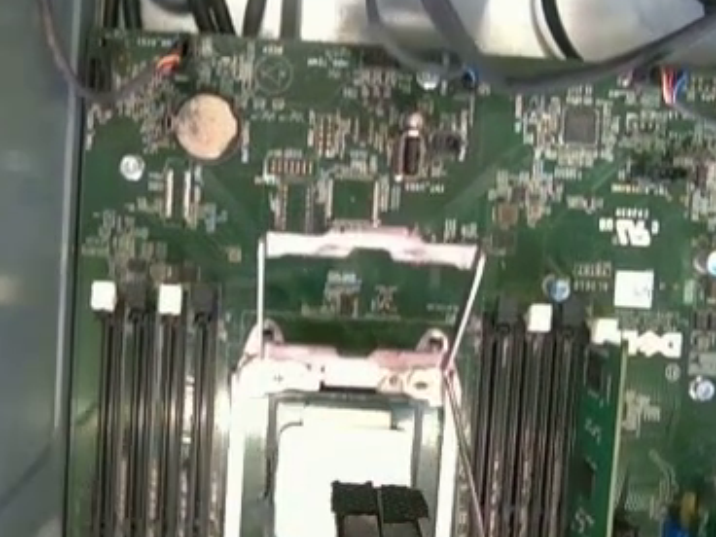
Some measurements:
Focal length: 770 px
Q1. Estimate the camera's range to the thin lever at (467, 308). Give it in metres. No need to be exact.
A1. Around 0.26 m.

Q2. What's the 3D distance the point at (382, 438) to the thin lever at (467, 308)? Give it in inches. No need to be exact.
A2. Around 2 in.

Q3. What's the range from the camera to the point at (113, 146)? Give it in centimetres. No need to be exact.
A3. Around 25 cm.

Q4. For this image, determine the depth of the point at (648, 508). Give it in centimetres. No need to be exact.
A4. Around 27 cm.

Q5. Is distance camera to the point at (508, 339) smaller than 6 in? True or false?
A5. False.

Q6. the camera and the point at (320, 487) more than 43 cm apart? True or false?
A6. False.

